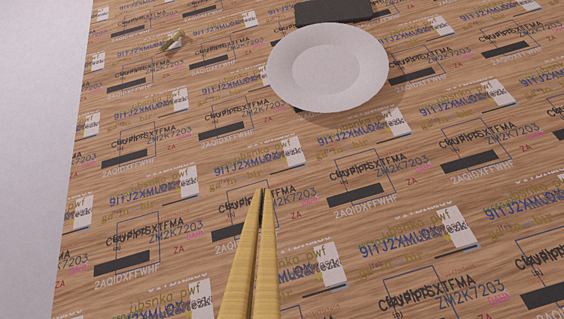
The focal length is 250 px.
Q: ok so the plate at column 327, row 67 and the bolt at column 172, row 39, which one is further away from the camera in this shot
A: the bolt
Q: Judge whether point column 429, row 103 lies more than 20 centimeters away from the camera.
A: yep
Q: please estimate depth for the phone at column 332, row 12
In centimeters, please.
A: 47.0 centimeters
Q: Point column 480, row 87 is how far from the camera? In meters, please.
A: 0.374 meters
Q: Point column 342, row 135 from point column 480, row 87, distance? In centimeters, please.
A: 22.0 centimeters
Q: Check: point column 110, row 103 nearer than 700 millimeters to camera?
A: yep
